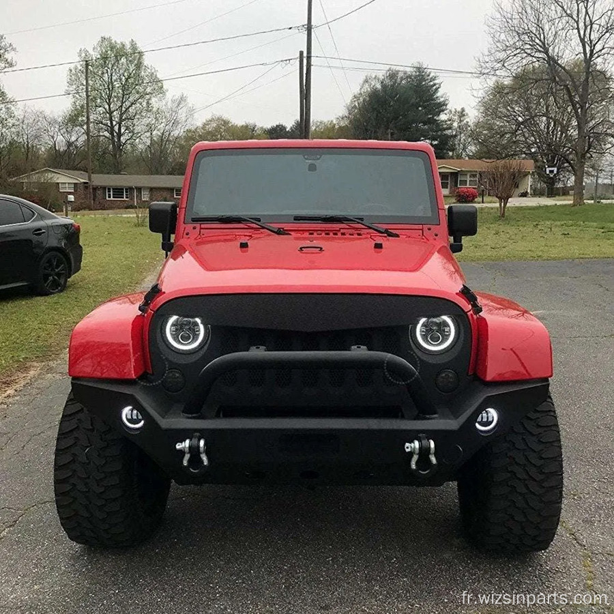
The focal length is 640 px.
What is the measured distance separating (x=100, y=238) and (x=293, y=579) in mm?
19604

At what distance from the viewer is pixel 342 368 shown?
227cm

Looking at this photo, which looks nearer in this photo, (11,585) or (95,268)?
(11,585)

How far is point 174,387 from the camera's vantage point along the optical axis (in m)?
2.44

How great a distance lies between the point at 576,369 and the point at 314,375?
413 cm

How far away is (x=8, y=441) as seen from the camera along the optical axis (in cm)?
416

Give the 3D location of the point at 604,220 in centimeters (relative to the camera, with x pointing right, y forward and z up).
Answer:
(1297, 2772, 379)

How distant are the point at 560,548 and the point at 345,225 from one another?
190 cm

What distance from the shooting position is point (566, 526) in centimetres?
303

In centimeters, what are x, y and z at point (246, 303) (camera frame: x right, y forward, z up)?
(-23, 241, 1)

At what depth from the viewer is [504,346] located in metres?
2.43

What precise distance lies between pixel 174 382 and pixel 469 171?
68.0 metres

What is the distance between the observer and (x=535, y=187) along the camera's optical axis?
2800 inches

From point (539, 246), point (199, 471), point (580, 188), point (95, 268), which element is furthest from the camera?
point (580, 188)

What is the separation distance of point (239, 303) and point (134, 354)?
1.49ft

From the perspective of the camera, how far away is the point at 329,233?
3.44 m

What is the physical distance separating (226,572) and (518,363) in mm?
1473

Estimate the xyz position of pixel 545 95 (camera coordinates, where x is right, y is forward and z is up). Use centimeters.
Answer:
(1314, 3506, 1167)

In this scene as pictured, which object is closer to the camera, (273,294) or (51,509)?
(273,294)

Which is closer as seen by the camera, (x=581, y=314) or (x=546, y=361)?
(x=546, y=361)

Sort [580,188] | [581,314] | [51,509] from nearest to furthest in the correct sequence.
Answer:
[51,509] → [581,314] → [580,188]

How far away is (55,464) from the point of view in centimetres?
264

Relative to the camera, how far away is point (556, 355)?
6.20m
